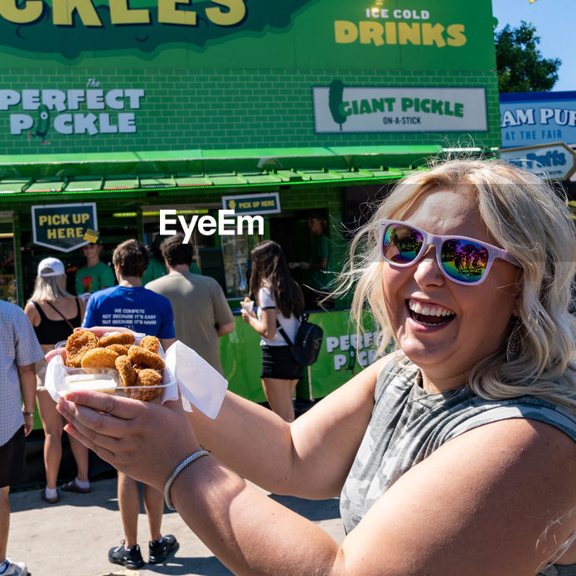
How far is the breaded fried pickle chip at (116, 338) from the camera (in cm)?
193.6
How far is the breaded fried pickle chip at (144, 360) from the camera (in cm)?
167.3
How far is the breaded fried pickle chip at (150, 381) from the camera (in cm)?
160.0
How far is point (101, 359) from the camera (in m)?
1.72
